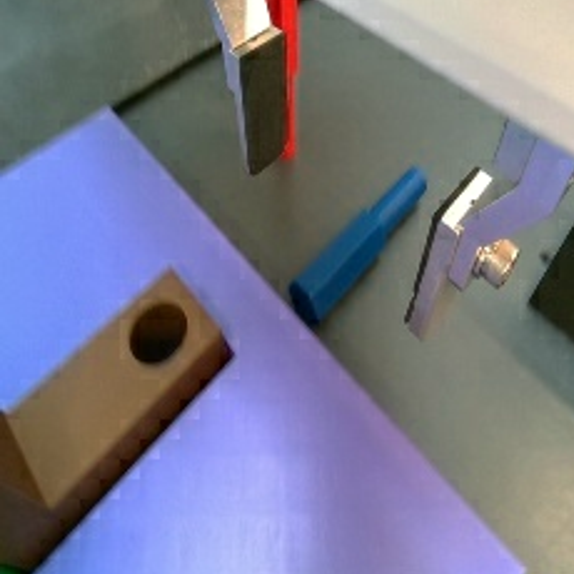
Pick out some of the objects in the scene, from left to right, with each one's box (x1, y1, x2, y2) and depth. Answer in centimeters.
1. brown block with hole: [0, 272, 230, 569], 11.3 cm
2. blue plastic peg: [289, 167, 427, 324], 20.0 cm

